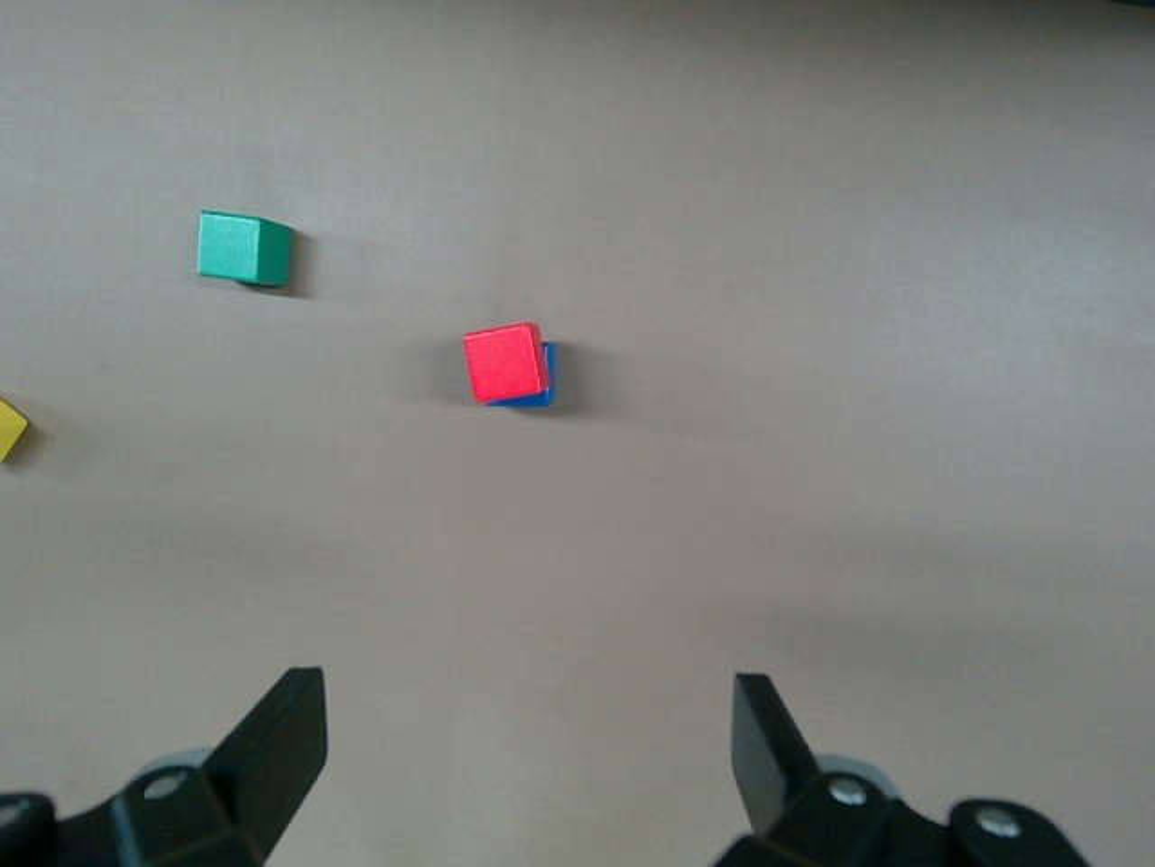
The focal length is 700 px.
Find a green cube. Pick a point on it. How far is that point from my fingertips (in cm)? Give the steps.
Where the fingertips would meet: pixel (536, 691), depth ~ 16.4 cm
Green cube: pixel (242, 248), depth ~ 53.5 cm
Forward = object depth - fingertip depth = 53.5 - 16.4 = 37.1 cm
Right of the fingertips ~ -25.1 cm
Down from the fingertips ~ -20.5 cm
Distance = sqrt(forward**2 + right**2 + down**2) = sqrt(37.1**2 + (-25.1)**2 + (-20.5)**2) = 49.3 cm
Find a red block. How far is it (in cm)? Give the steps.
Location: (502, 356)
Edges: (467, 370), (543, 355)
Span in the image = sqrt((543 - 467)**2 + (370 - 355)**2) = 77 px
Actual span ~ 5.5 cm
Depth = focal length * actual span / span in the image = 700 * 5.5 / 77 = 50.0 cm
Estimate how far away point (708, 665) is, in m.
0.61
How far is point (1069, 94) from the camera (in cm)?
53.0
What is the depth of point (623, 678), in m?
0.62
